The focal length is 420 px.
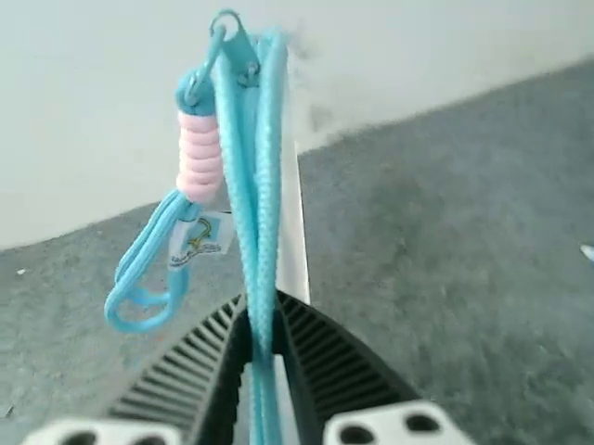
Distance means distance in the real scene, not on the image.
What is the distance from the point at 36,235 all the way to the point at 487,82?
0.56 meters

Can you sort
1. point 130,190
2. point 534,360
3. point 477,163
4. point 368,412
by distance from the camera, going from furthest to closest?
point 130,190
point 477,163
point 534,360
point 368,412

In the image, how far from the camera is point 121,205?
1.731 ft

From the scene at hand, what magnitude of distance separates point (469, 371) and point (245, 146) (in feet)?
0.65

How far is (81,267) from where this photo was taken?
0.43 metres

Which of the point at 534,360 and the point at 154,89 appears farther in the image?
the point at 154,89

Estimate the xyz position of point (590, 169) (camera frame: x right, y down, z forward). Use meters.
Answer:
(0.220, -0.042, 0.312)

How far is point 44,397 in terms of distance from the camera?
336 mm

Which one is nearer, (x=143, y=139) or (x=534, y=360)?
(x=534, y=360)

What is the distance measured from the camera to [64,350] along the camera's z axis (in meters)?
0.36

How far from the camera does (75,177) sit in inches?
19.69

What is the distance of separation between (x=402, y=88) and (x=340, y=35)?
0.09 meters

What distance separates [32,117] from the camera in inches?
17.58

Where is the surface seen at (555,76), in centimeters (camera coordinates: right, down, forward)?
(24.3, -13.9, 39.1)

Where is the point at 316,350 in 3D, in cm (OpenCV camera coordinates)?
(0.5, 3.0, 9.8)

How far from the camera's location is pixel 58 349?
36.5 centimetres

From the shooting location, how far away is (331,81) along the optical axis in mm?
435

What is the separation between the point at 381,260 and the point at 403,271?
18mm

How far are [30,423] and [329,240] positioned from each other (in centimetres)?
27.5

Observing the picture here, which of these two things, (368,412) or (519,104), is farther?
(519,104)

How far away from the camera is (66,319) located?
0.39 m

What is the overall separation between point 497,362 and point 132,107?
409 mm

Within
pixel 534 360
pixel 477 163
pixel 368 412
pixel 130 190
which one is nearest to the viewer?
pixel 368 412
